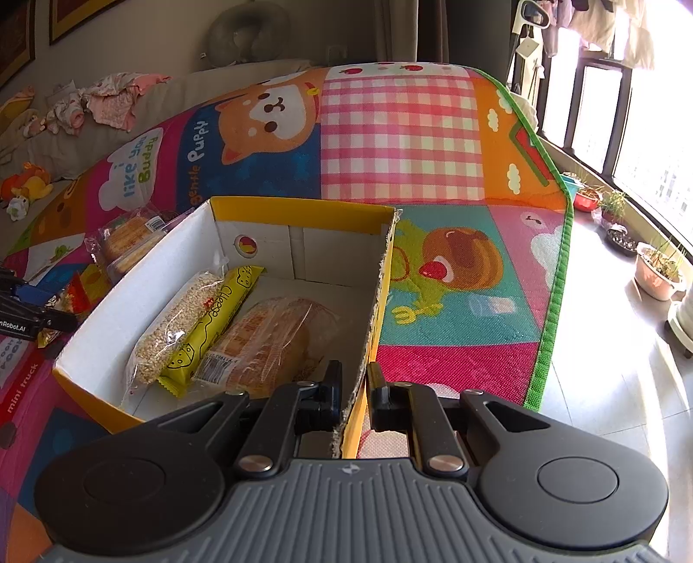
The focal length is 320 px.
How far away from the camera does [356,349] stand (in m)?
0.212

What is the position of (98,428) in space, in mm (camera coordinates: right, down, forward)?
(-179, 96, 162)

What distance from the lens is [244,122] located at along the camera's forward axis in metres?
0.359

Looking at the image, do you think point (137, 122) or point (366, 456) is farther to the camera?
point (137, 122)

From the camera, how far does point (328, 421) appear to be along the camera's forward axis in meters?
0.092

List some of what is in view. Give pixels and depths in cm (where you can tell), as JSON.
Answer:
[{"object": "cheese bar", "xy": [208, 328], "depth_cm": 21.1}, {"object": "mat", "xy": [402, 134], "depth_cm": 35.1}, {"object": "box", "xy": [377, 285]}]

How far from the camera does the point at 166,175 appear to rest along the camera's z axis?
1.211 feet

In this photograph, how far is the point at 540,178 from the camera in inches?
13.81

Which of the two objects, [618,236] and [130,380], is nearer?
[130,380]

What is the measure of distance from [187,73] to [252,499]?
138.2cm

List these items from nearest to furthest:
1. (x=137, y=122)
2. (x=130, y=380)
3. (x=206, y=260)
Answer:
(x=130, y=380), (x=206, y=260), (x=137, y=122)

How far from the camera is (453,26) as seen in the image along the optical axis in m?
0.574

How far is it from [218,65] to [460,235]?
1.101 m

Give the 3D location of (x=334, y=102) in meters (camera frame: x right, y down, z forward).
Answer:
(-0.021, -0.236, 0.352)

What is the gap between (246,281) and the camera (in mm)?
259

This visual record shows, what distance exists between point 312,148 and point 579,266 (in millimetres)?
1457

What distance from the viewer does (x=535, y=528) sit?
0.106ft

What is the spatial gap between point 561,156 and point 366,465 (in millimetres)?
3066
